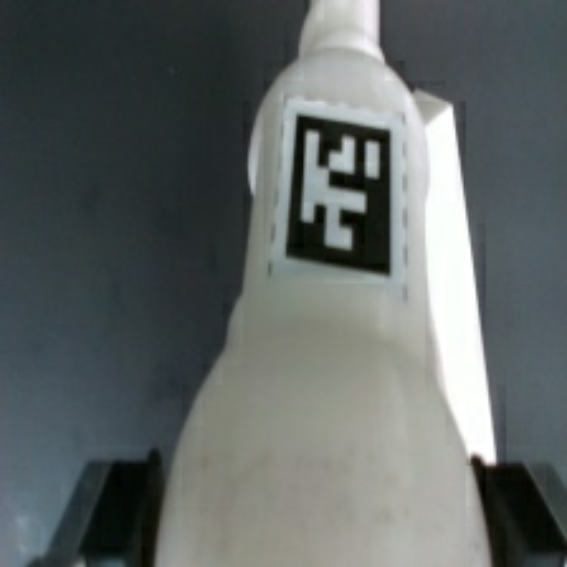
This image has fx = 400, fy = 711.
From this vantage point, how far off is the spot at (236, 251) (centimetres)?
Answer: 19.1 centimetres
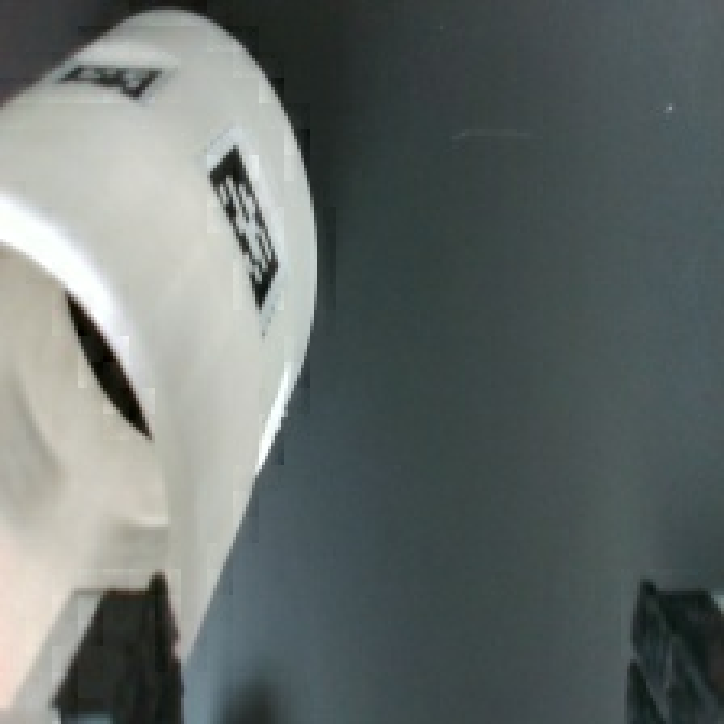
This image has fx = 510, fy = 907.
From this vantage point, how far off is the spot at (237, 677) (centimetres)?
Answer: 21.4 centimetres
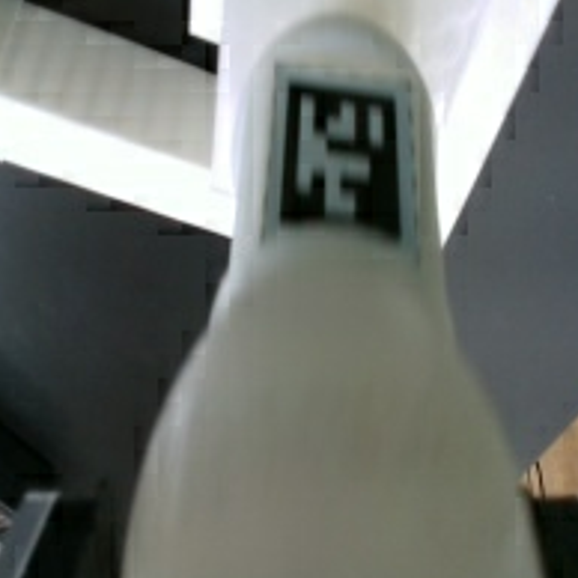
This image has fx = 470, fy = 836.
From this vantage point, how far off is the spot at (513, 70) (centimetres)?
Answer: 15.0 centimetres
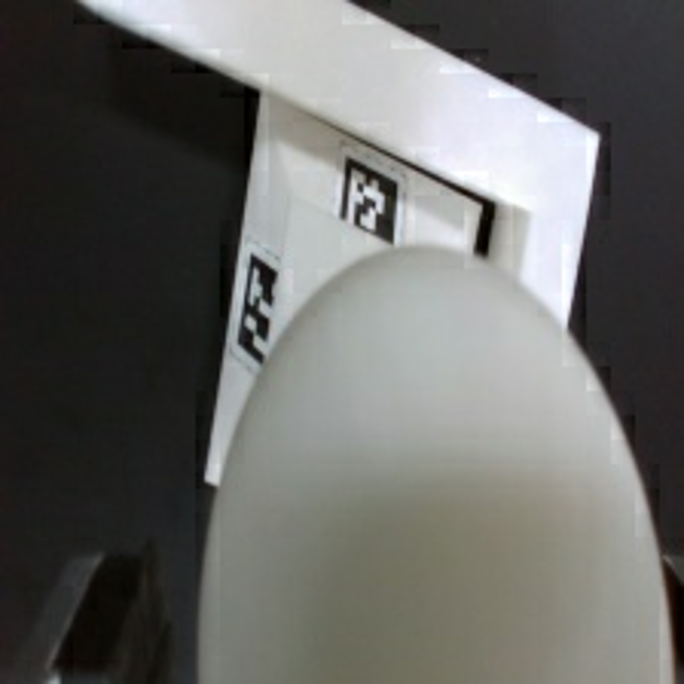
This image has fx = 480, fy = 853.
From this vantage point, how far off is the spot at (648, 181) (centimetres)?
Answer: 20.0 centimetres
